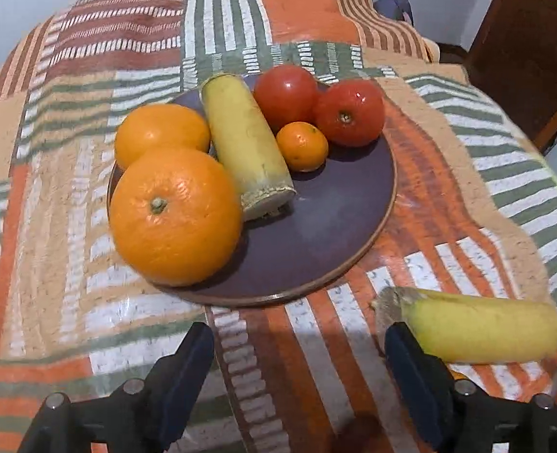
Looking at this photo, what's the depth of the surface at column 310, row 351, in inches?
About 5.3 in.
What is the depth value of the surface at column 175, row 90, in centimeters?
Depth: 26.1 cm.
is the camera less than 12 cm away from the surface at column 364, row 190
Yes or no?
no
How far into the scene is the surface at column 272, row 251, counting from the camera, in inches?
Estimated at 6.5 in.
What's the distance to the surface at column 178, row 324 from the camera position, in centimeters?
Close to 14.3 cm.
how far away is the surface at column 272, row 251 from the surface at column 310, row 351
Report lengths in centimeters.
About 5.8 cm apart.
